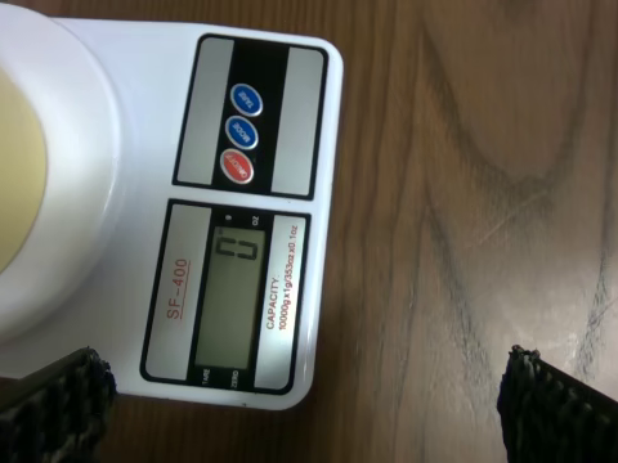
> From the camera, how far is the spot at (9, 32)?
about 6.5 in
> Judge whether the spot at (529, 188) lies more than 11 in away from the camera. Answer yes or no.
no
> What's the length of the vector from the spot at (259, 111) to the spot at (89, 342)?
about 4.4 in
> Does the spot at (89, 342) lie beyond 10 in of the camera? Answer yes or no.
no
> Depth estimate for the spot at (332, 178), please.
about 6.8 in
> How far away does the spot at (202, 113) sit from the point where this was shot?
about 6.7 in
